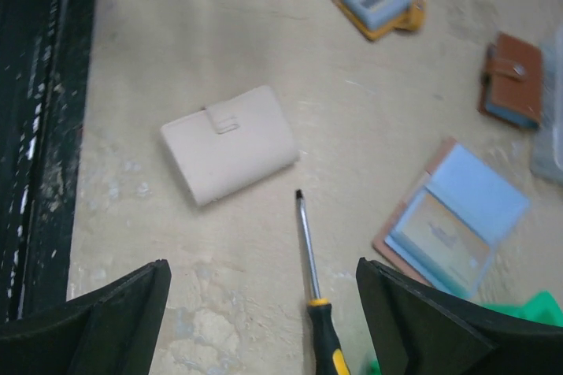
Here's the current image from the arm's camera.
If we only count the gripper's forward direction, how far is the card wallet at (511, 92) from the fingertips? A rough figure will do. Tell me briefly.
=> The axial distance from the jaws to the card wallet at (511, 92) is 26 centimeters.
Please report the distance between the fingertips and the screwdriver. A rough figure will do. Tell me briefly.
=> The screwdriver sits 17 centimeters from the gripper's fingertips.
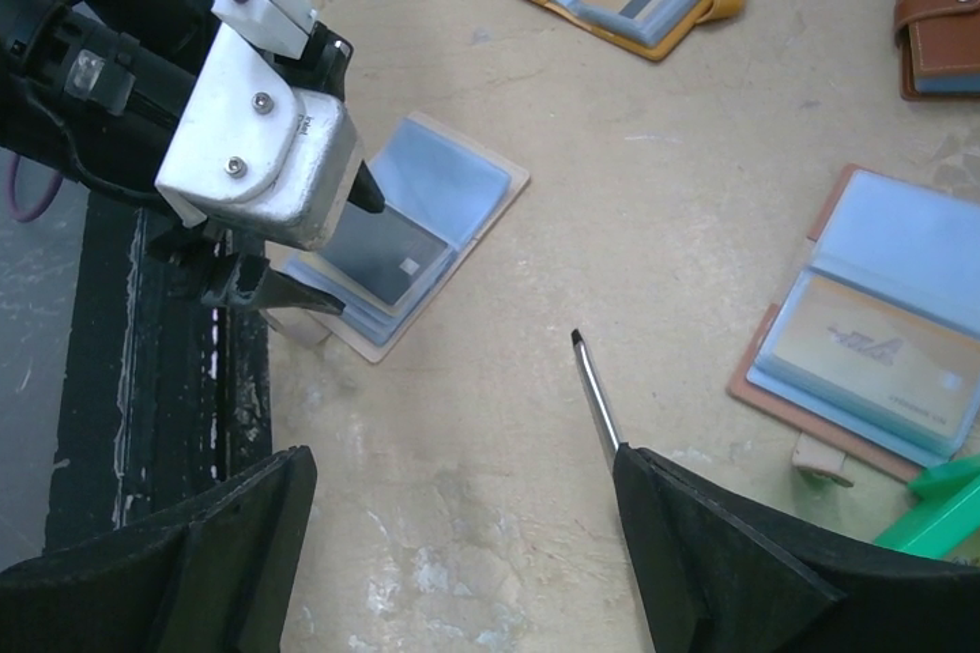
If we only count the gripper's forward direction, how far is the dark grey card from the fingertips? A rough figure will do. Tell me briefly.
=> The axial distance from the jaws to the dark grey card is 21 centimeters.
